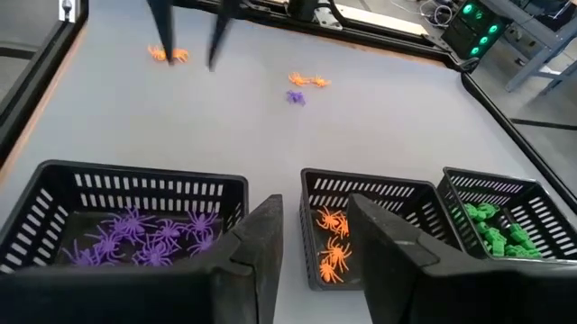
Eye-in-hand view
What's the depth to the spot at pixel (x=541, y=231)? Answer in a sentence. Measured from the camera, the spot at pixel (x=541, y=231) is 36.6 centimetres away.
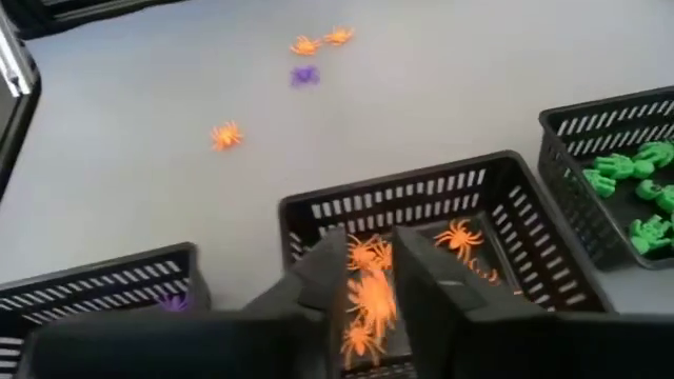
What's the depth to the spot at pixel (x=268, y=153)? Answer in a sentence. Measured from the camera, the spot at pixel (x=268, y=153) is 30.9 centimetres away.
